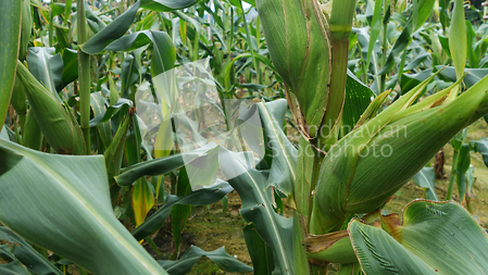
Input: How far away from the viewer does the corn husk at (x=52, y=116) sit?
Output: 0.685 metres.
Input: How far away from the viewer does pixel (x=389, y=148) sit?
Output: 0.425 metres.
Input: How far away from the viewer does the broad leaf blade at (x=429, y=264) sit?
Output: 0.437 metres.
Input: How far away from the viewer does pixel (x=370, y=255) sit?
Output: 0.423 metres.
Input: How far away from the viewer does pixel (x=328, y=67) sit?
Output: 0.468 metres.
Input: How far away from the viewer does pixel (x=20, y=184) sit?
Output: 0.375 metres.
